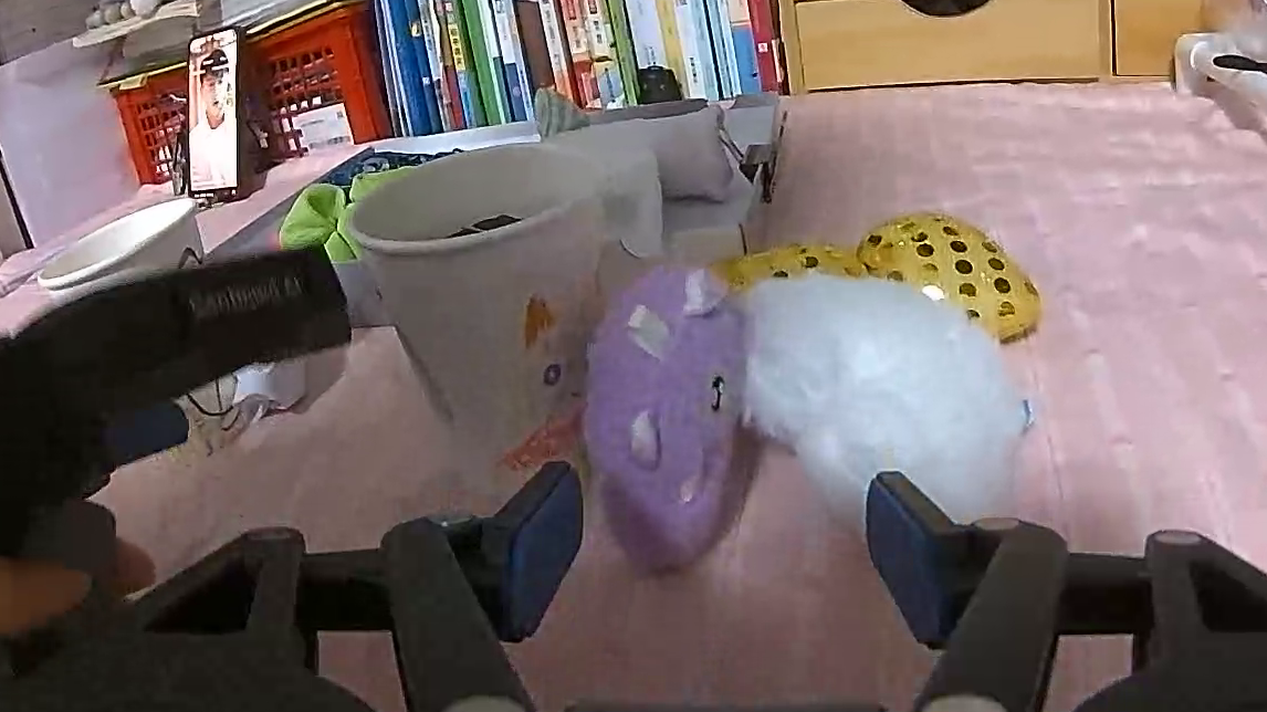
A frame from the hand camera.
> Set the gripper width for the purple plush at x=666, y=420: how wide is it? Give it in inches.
1.5in
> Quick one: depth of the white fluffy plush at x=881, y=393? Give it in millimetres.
192mm
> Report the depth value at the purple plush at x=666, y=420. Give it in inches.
7.0in
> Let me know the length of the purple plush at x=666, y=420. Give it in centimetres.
7.5cm
